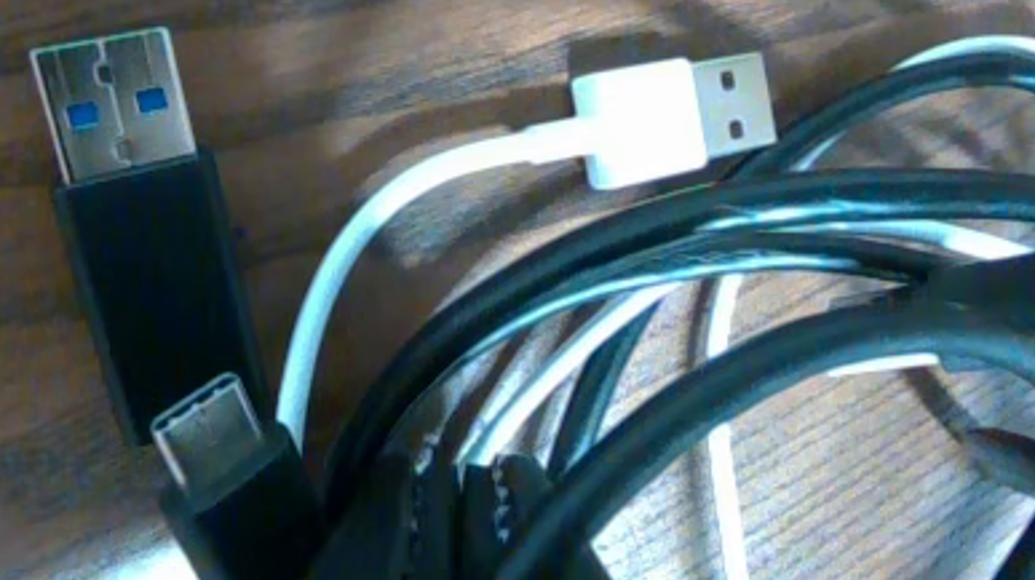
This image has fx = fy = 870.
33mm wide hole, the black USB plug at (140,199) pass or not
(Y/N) Y.
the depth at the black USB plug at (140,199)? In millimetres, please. Approximately 80mm.
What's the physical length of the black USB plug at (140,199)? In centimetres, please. 3.4cm.
